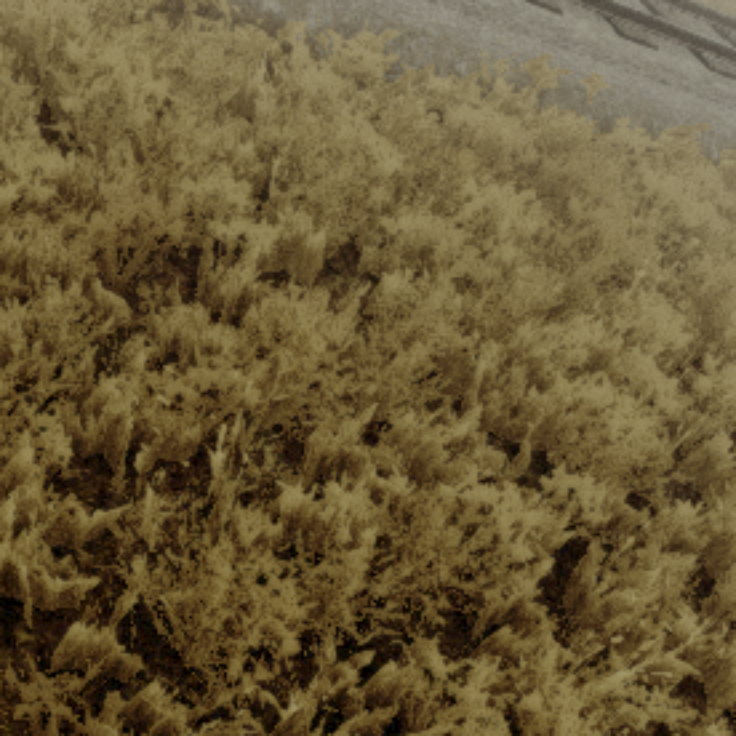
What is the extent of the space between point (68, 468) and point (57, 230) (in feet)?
3.92

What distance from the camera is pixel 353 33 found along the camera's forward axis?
23.2 feet

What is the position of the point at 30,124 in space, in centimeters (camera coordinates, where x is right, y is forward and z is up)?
(-184, 458, 135)

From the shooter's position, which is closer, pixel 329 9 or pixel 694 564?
pixel 694 564

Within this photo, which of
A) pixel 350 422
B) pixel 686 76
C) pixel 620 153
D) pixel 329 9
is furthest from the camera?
pixel 686 76

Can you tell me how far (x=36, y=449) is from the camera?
341cm

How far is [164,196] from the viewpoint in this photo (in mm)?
4736

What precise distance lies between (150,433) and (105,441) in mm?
189

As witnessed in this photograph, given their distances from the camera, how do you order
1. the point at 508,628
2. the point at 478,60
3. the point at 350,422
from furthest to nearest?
the point at 478,60 → the point at 350,422 → the point at 508,628

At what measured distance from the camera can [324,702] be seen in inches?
130

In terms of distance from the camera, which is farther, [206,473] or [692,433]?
[692,433]

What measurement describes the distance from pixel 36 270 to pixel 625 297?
3848mm

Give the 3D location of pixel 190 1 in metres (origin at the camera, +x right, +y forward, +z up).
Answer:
(-1.34, 6.26, 2.79)

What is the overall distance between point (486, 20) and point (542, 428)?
206 inches

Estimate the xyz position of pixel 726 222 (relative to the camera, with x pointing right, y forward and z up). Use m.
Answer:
(3.48, 8.17, 1.44)

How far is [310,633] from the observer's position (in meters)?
3.56

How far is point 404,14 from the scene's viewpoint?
7.52 metres

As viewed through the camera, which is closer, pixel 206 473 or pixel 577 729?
pixel 577 729

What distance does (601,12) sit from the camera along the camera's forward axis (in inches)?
378

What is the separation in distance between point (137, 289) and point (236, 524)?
153cm

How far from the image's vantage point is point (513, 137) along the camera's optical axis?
6513 mm

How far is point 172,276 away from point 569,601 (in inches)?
105

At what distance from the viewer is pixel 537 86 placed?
748cm
